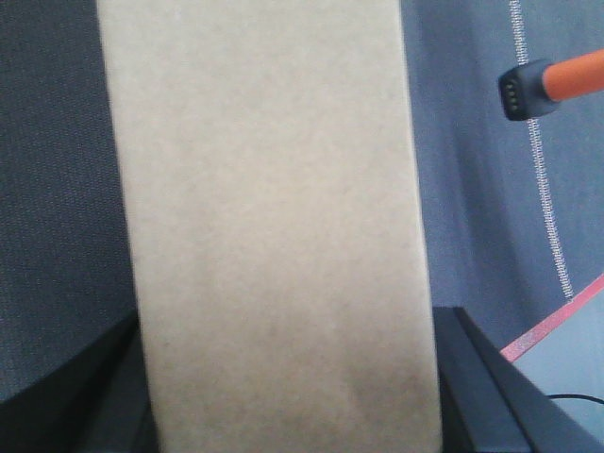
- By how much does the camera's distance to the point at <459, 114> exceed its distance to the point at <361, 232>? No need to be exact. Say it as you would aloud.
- forty-three centimetres
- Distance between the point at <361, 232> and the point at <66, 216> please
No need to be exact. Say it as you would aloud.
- twenty-three centimetres
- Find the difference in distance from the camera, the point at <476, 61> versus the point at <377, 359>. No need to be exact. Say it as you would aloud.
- forty-six centimetres
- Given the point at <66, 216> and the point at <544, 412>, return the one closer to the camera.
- the point at <544, 412>
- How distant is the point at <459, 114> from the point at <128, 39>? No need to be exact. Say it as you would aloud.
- forty-eight centimetres
